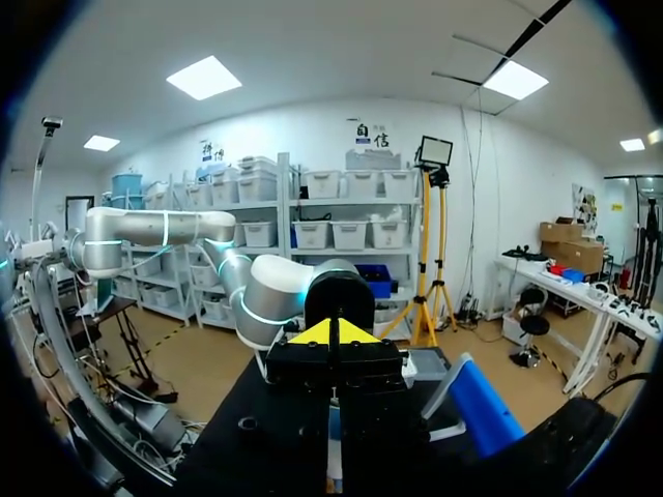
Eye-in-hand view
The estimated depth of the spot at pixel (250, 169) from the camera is 1.81 metres.
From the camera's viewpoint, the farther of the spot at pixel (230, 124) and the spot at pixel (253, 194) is the spot at pixel (230, 124).
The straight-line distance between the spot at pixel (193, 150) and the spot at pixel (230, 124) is 0.67 metres.
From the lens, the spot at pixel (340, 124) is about 2.20 metres away.
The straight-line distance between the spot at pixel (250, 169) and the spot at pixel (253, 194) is 0.24 metres.
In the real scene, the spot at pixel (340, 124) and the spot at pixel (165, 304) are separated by 3.17 metres, point to point.
